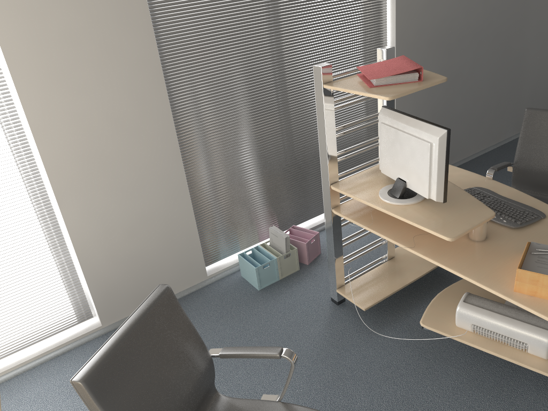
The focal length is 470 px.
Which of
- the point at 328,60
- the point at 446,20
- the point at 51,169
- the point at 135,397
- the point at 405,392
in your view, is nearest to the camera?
the point at 135,397

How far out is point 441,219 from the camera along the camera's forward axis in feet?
7.45

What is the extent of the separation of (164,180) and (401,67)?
1.62m

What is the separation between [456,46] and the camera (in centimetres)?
430

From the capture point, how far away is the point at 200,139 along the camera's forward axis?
3.23 metres

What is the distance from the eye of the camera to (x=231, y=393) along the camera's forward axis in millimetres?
2609

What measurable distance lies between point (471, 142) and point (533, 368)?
319 centimetres

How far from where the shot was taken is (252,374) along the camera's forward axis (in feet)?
8.90

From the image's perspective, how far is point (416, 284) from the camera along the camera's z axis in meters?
3.26

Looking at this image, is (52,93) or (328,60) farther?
(328,60)

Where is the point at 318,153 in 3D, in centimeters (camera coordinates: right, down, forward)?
(36, -42, 387)

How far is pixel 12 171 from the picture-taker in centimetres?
264

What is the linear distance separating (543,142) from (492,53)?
2.00 meters

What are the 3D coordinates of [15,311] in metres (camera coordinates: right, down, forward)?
(-1.58, 0.65, 2.89)

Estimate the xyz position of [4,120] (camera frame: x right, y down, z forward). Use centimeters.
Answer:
(-144, -45, 253)

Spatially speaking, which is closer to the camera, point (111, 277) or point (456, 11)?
point (111, 277)

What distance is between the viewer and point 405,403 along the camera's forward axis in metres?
2.42

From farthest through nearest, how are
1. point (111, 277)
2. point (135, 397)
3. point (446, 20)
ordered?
point (446, 20)
point (111, 277)
point (135, 397)

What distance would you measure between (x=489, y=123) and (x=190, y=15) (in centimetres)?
350

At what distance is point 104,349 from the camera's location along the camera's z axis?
1505mm

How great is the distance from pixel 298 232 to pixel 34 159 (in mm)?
1920

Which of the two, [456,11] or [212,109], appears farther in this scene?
[456,11]

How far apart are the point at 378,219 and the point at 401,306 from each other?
2.49 feet
